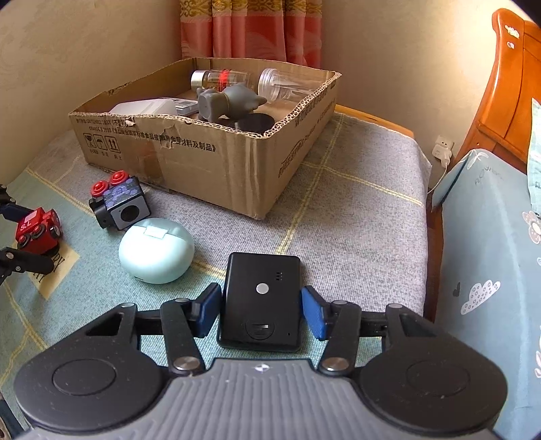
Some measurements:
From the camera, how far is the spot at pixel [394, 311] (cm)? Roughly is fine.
roughly 8 cm

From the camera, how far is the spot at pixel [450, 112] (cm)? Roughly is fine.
roughly 73 cm

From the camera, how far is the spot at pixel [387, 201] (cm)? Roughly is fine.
roughly 23 cm

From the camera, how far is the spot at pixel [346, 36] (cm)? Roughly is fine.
roughly 72 cm

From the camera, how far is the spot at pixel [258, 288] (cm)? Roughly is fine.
roughly 14 cm

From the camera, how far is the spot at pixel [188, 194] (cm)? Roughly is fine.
roughly 21 cm

